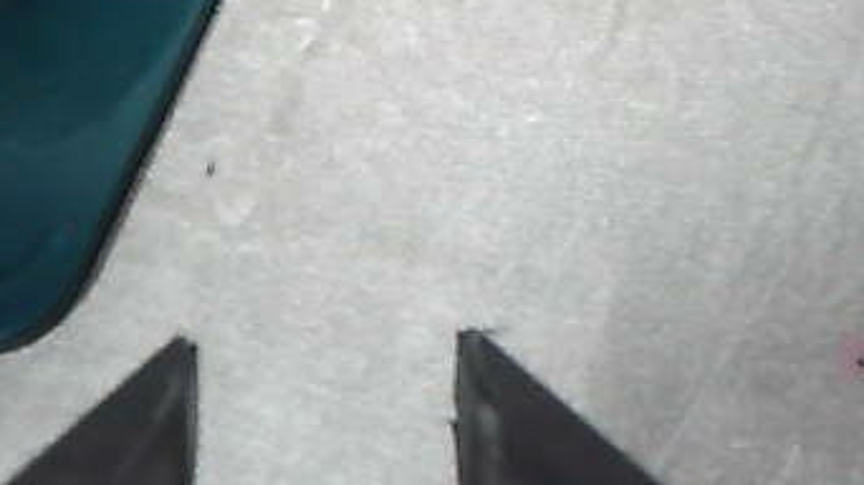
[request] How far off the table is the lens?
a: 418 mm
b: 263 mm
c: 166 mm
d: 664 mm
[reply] b
